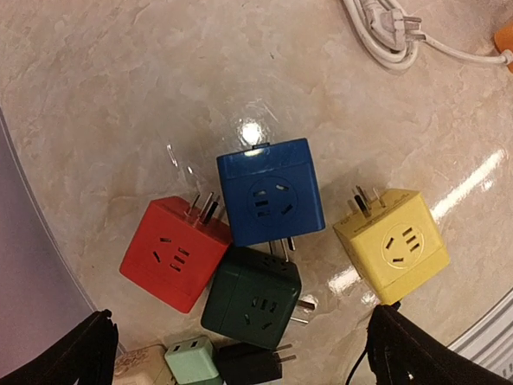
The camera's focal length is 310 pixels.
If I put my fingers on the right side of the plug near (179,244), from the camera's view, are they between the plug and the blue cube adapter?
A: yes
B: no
A: yes
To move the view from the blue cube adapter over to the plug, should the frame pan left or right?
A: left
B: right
A: left
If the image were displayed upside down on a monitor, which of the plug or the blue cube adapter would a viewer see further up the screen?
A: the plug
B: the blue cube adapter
A: the plug
